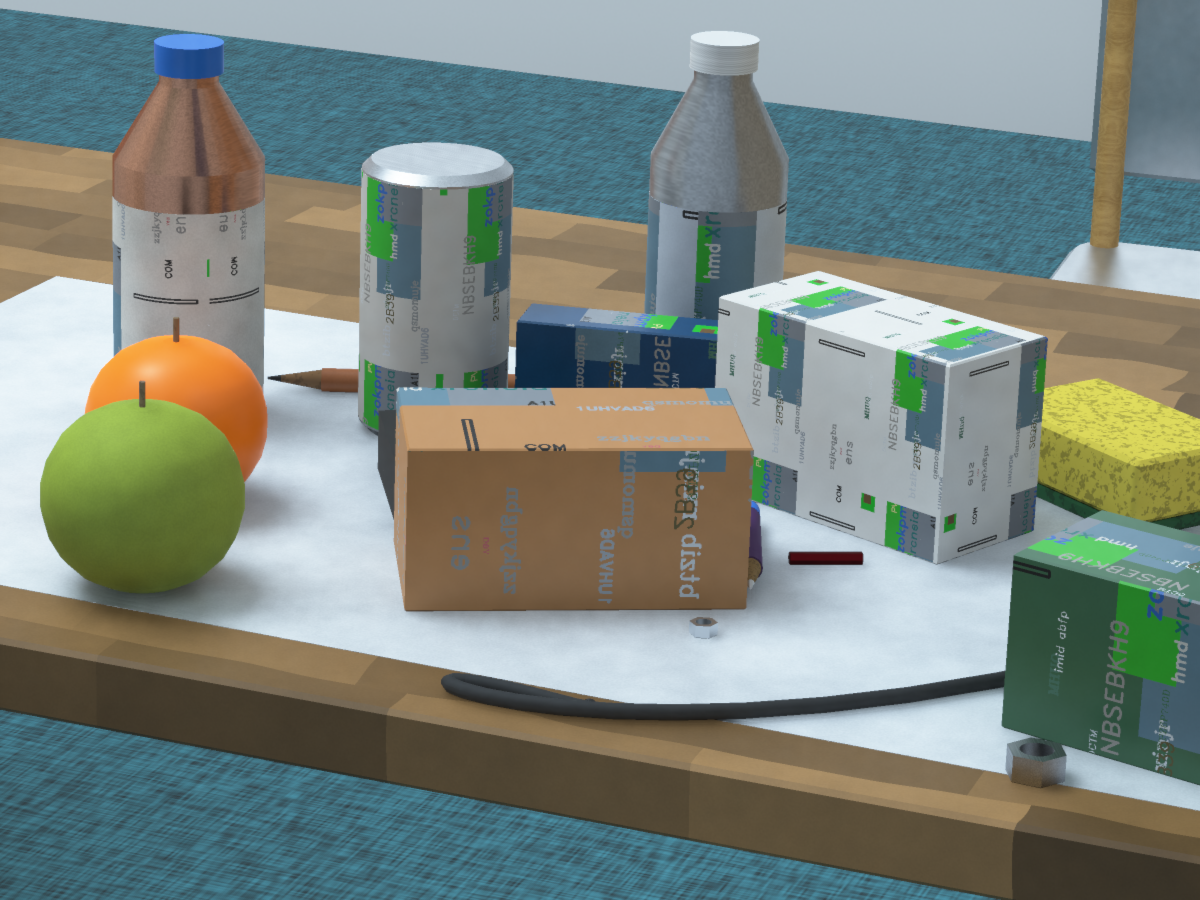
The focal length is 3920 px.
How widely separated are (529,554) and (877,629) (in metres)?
0.14

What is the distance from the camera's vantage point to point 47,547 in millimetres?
1577

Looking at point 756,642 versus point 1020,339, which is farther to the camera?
point 1020,339

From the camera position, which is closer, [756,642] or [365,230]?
[756,642]

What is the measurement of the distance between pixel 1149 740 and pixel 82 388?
590mm

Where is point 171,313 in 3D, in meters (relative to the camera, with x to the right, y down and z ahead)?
(-0.185, -0.059, 1.697)

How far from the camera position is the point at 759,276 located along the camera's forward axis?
5.644 ft

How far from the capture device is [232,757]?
373.4cm

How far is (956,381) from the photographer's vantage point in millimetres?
1571

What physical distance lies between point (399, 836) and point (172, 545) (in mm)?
2100

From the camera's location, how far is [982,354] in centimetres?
158.1

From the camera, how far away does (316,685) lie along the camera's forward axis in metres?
1.45

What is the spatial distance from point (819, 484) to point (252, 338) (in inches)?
10.51

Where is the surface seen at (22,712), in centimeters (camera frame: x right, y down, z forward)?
(-21.9, 10.0, 148.8)

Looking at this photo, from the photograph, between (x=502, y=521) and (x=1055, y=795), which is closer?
(x=1055, y=795)

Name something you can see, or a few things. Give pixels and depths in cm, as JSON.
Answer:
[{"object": "nut", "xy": [703, 627], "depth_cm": 150.5}]

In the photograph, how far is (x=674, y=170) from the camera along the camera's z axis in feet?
5.60

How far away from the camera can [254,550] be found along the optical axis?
158.2cm
